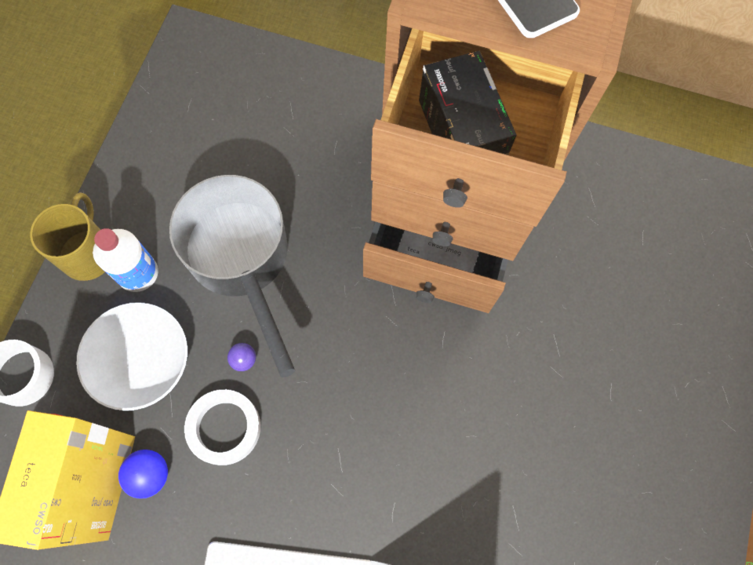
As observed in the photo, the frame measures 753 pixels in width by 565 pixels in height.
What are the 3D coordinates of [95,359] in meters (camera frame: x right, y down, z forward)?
(-0.426, 0.116, 1.036)

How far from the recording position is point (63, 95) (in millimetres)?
2148

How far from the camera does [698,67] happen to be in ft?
6.86

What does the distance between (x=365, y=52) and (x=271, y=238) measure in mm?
1298

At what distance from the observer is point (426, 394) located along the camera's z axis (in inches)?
41.44

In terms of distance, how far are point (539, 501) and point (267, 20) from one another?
1.82m

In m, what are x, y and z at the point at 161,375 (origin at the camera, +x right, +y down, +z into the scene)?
(-0.330, 0.142, 1.048)

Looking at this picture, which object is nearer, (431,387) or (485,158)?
(485,158)

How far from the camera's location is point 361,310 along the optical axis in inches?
42.99

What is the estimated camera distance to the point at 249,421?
101.0cm

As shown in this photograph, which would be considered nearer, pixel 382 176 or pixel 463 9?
pixel 463 9

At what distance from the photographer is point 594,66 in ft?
2.39

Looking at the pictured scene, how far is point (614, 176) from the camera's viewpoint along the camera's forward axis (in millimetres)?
1176

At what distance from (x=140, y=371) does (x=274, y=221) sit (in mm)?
317

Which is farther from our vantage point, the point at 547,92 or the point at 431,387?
the point at 431,387

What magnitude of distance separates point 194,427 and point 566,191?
715 millimetres

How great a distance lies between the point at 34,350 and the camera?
39.85 inches
